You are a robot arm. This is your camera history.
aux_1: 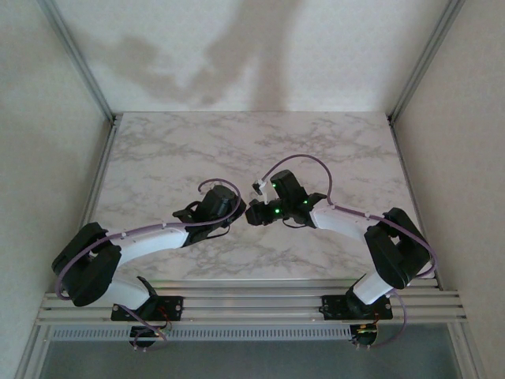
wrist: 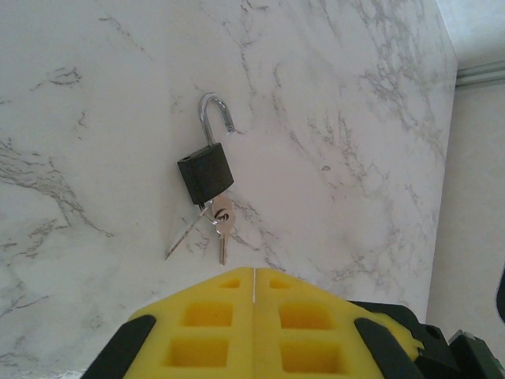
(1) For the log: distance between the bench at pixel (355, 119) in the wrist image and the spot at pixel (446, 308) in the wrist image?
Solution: 46.2cm
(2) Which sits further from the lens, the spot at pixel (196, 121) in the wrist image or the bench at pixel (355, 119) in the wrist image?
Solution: the bench at pixel (355, 119) in the wrist image
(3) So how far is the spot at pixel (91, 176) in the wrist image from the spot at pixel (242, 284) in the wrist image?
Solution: 10.8cm
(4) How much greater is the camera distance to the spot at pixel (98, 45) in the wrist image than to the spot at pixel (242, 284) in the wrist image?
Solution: 7.0cm
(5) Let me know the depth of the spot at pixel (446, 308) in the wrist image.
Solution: 57.7cm
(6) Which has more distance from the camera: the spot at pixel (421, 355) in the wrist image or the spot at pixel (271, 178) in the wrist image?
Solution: the spot at pixel (271, 178) in the wrist image
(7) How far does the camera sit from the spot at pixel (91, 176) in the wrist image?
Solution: 15.0cm
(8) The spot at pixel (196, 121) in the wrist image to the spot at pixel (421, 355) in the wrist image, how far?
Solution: 16.2cm
